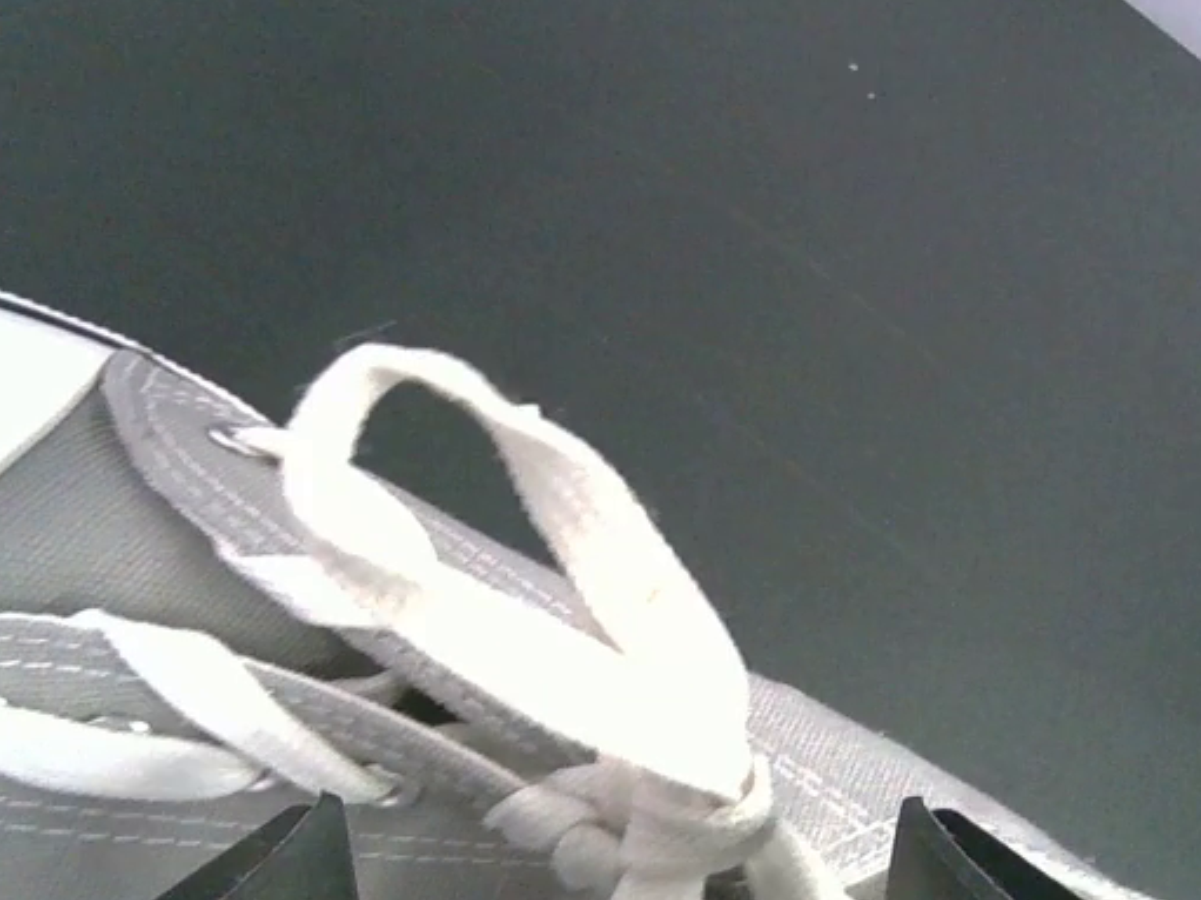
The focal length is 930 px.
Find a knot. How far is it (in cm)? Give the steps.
Pixel: (609, 821)
Edges: (629, 766), (630, 872)
Apparent size = √((630 - 629)² + (872 - 766)²) = 106 px
Physical size ≈ 1.3 cm
Depth = focal length × physical size / apparent size = 930 × 1.3 / 106 = 11.4 cm
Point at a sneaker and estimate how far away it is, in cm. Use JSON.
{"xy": [156, 626], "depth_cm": 10.8}
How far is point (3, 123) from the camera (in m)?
0.19
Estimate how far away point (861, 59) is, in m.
0.33
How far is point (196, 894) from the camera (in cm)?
7.0
